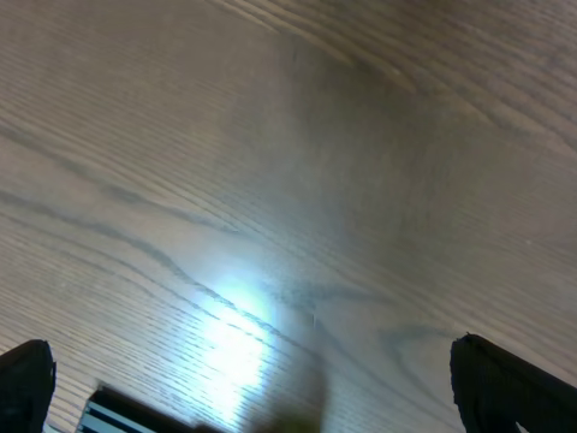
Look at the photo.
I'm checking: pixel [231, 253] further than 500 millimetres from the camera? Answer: no
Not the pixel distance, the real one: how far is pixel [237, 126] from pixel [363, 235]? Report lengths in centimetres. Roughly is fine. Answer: approx. 16 centimetres
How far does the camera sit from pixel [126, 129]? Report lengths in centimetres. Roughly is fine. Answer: approx. 37 centimetres
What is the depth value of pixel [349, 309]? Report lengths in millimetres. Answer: approx. 374 millimetres
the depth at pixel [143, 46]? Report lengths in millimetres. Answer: approx. 361 millimetres
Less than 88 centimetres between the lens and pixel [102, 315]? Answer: yes
